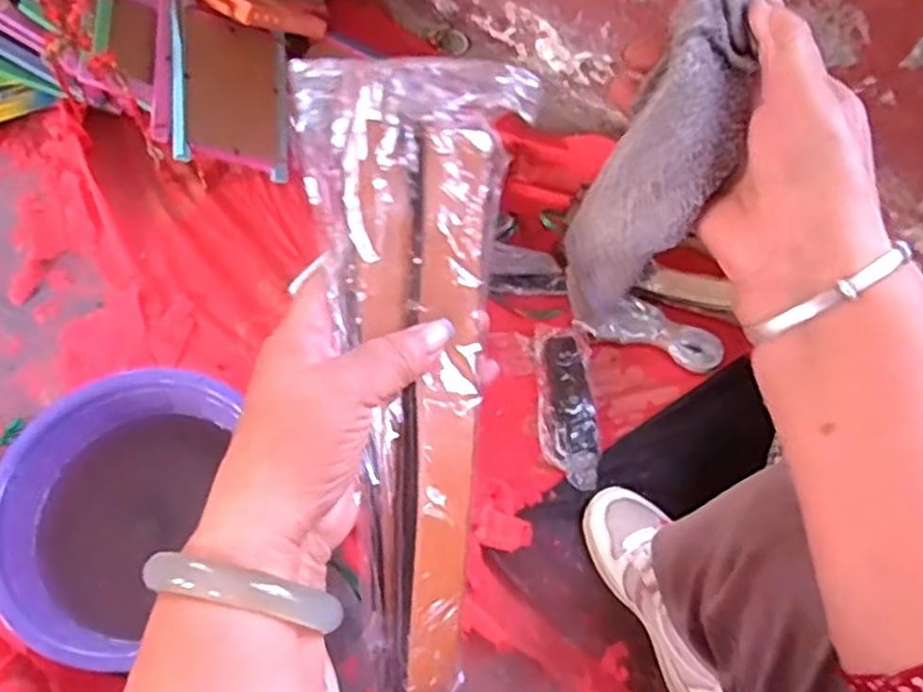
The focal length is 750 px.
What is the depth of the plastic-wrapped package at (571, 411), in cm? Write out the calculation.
Edge pixels: (565, 329), (576, 490)
Real size ≈ 18.9 cm
Size in pixels = √((576 − 565)² + (490 − 329)²) = 161 px
Depth = focal length × real size / size in pixels = 750 × 18.9 / 161 = 88.0 cm
